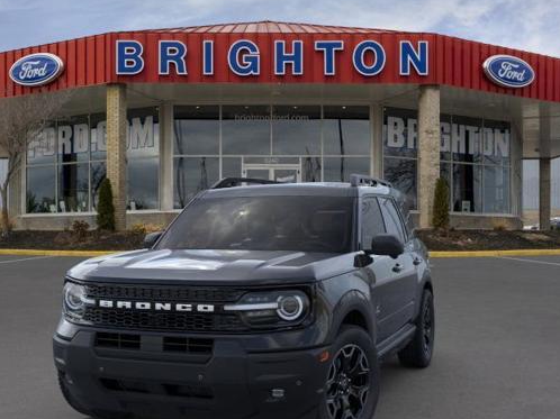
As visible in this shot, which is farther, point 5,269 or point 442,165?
point 442,165

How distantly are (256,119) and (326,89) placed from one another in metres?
3.52

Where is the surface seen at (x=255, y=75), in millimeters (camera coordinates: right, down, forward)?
(-817, -4504, 21858)

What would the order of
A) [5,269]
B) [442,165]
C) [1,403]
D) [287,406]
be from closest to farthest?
[287,406]
[1,403]
[5,269]
[442,165]

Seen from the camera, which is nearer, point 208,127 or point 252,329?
point 252,329

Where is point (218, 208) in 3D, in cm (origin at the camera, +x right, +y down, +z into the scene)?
(-50, -1, 524)

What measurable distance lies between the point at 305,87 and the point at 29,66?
10.0m

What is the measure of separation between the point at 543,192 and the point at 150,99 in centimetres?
2661

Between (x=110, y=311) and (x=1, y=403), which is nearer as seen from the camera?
(x=110, y=311)

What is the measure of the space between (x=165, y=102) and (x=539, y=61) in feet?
47.2

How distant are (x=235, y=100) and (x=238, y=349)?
22383 millimetres

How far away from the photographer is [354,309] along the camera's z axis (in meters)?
4.12

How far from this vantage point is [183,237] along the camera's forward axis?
5074 millimetres

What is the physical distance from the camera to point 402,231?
607cm

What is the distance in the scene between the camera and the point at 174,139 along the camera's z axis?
2576cm

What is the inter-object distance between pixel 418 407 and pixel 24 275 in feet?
36.1

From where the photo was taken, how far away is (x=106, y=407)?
376cm

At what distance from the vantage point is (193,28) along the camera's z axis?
2694 centimetres

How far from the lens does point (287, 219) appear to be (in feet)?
16.1

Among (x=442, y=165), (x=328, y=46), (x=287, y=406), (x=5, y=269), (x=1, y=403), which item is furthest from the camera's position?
(x=442, y=165)

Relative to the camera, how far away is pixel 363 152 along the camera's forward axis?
85.3 feet

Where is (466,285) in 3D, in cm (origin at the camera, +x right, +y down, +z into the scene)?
(344, 142, 1199)

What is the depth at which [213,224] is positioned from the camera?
16.7 feet
